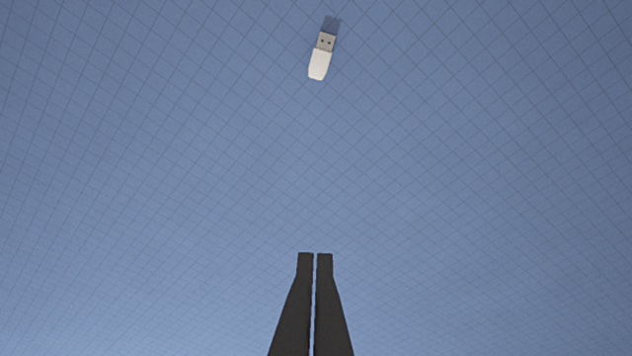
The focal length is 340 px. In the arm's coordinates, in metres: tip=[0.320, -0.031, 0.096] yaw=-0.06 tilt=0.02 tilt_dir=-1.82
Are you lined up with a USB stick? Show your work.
USB stick: at (321, 55)
Where the gripper would land: (323, 70)
Offset right in the picture: about -0.003 m
Offset up in the picture: about 0.011 m
Picture right, in the arm's axes = (cos(yaw), sin(yaw)) = (cos(-0.06), sin(-0.06)) = (0.998, -0.060)
Picture up, in the arm's axes = (-sin(yaw), cos(yaw)) = (0.060, 0.998)
Move = offset right * picture right + offset up * picture up = -0.003 * (0.998, -0.060) + 0.011 * (0.060, 0.998) = (-0.002, 0.011) m
Target = tip + move = (0.320, -0.031) + (-0.002, 0.011) = (0.318, -0.020) m
Distance to move = sqrt((-0.002)^2 + 0.011^2) = 0.011 m
Lined up (within 0.02 m)? 0.011 < 0.02, so yes
